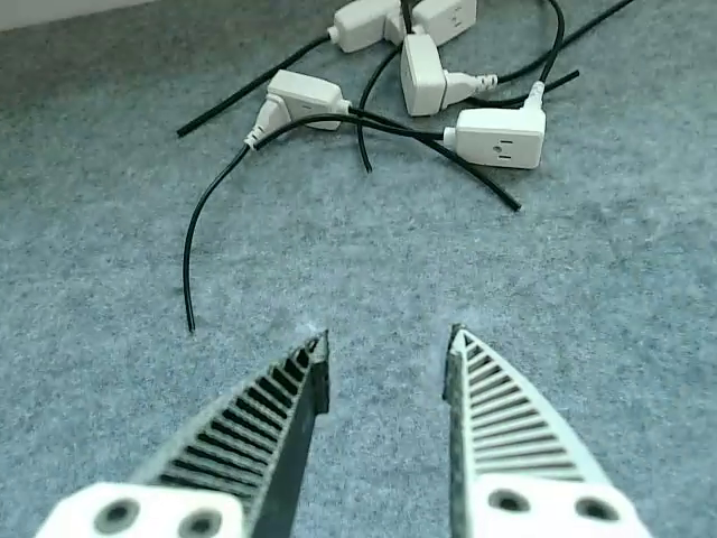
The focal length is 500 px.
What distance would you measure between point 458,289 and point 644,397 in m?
0.098

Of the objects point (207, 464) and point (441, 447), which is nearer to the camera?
point (207, 464)

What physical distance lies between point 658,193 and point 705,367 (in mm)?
99

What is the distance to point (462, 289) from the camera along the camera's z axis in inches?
10.68

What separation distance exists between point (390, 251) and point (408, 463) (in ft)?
0.375

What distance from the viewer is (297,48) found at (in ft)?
1.274

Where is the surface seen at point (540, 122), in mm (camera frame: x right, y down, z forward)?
(102, -82, 283)

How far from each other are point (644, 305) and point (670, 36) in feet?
0.673

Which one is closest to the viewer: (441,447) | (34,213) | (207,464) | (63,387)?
(207,464)

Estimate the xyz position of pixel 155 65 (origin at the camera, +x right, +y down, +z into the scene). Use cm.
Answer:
(-16.4, -16.5, 40.9)

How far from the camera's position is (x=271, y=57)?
388 millimetres

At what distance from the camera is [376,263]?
0.287 meters

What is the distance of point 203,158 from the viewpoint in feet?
1.148

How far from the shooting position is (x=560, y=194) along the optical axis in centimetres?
29.0

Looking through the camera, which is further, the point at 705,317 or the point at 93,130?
the point at 93,130

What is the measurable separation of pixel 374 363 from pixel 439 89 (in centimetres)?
17.4

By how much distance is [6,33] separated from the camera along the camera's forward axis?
474mm

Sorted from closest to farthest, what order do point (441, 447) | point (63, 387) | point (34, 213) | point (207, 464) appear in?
point (207, 464) < point (441, 447) < point (63, 387) < point (34, 213)

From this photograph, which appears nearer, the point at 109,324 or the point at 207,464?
the point at 207,464

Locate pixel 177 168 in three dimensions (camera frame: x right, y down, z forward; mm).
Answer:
(-124, -70, 349)

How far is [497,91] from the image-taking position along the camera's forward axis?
1.110 ft

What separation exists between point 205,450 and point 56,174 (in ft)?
1.154

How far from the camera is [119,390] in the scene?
0.275m
